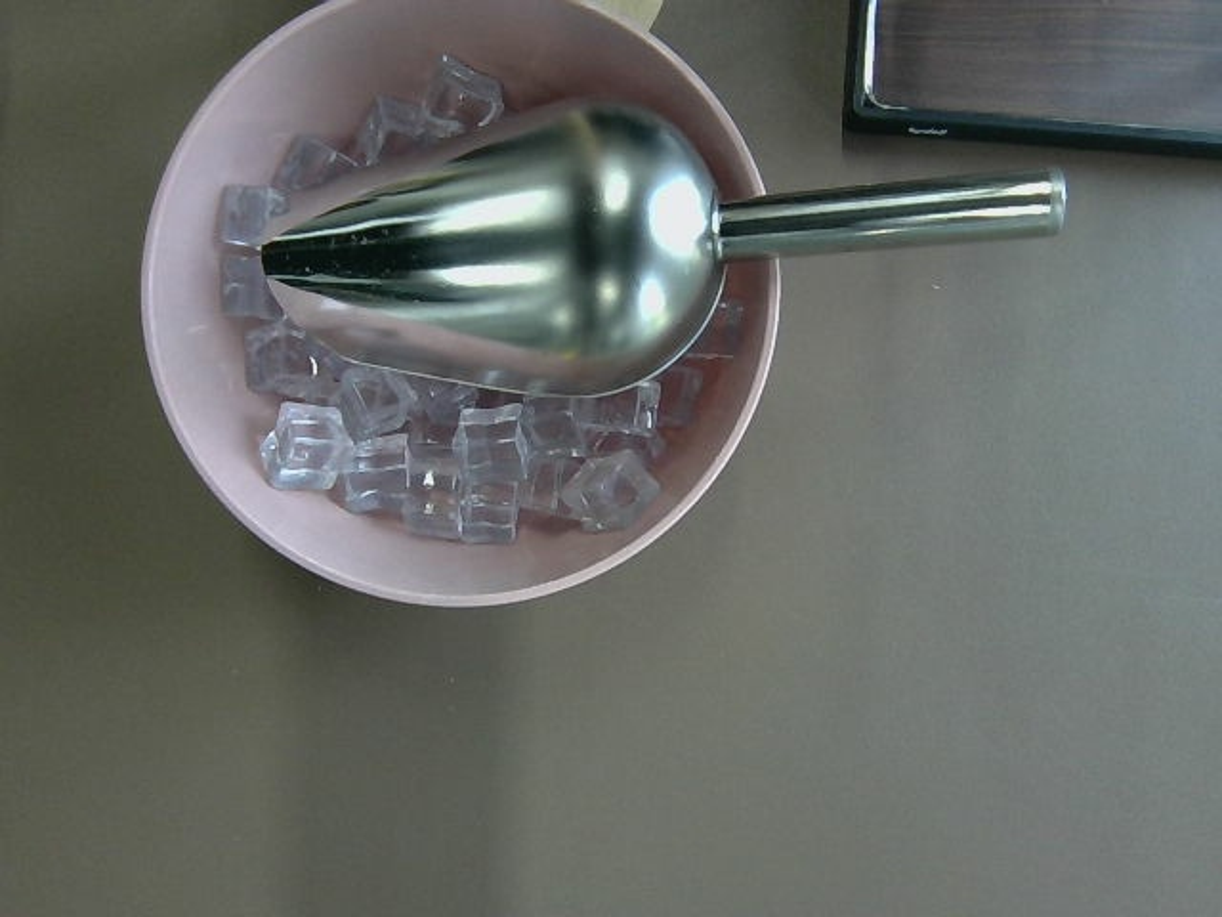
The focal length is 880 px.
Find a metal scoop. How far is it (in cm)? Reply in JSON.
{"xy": [545, 258], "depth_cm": 26.4}
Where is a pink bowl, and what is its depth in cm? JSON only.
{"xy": [312, 77], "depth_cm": 29.8}
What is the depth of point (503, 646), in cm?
37.0
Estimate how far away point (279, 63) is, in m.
0.29
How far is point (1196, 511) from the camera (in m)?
0.37
